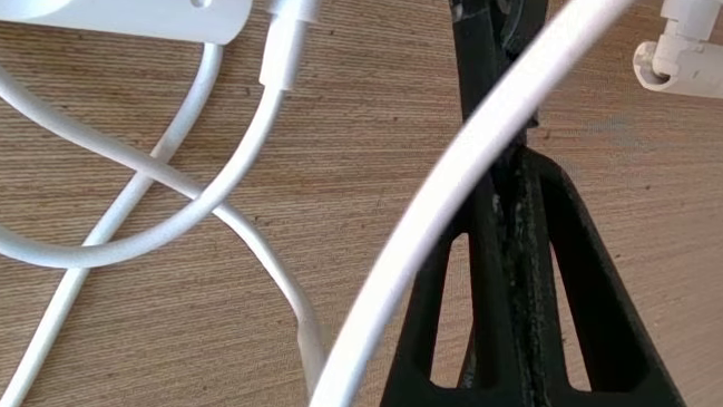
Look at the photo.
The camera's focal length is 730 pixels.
Please determine how far apart the spot at pixel <159, 143> and the spot at pixel <699, 152> are. Give it in millimeters.
221 mm
Is the spot at pixel <699, 152> less than 100 mm from the camera? Reply YES or NO.
NO
How much distance lies between the spot at pixel <110, 167> and the spot at pixel <368, 77>, point to point (millimeters)?
58 mm
Tell me the distance from the viewpoint to the spot at pixel <624, 103>. Give it in millimeters.
228 mm
Need depth of the spot at pixel <159, 143> from the camera. Give it in millimeters.
136 mm
checking depth order, the spot at pixel <110, 167> or the spot at pixel <353, 39> nearer the camera?
the spot at pixel <110, 167>
How far away does the spot at pixel <75, 157> sit from the point where this was shot (millimeters)?
129 mm
